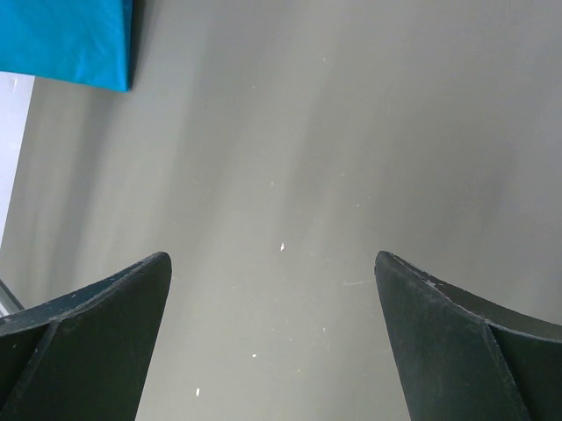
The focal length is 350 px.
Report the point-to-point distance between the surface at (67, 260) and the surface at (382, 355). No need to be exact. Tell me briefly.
Around 47 centimeters.
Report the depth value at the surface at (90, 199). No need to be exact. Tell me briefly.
About 49 centimeters from the camera.
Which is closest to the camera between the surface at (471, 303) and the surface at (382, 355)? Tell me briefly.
the surface at (471, 303)
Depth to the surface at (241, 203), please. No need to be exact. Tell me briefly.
It's 34 centimeters away.
